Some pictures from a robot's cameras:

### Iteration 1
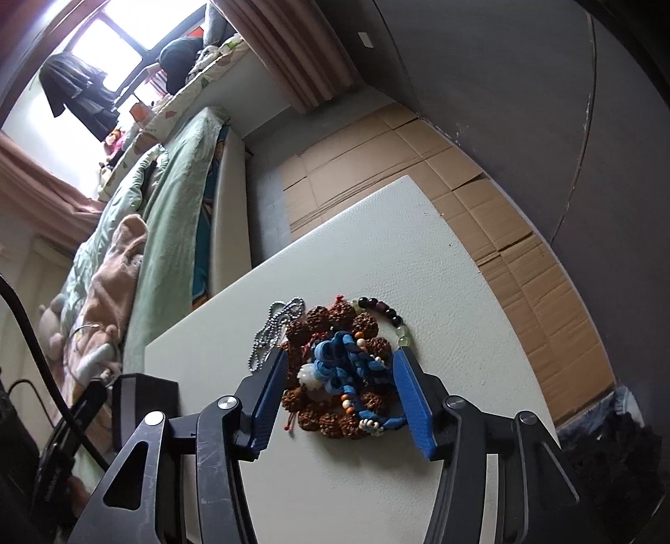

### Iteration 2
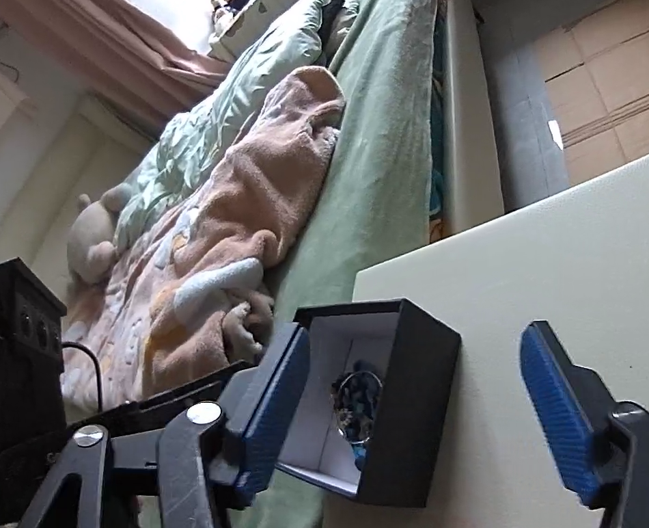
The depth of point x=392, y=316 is 25.3 cm.
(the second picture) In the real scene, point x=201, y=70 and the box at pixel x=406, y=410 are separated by 198.3 cm, point to point.
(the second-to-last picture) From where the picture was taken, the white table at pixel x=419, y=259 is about 17.6 cm away.
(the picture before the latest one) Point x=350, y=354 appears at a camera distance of 14.3 cm.
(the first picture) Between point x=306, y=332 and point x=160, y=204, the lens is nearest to point x=306, y=332.
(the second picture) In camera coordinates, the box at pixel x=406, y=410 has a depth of 21.4 cm.
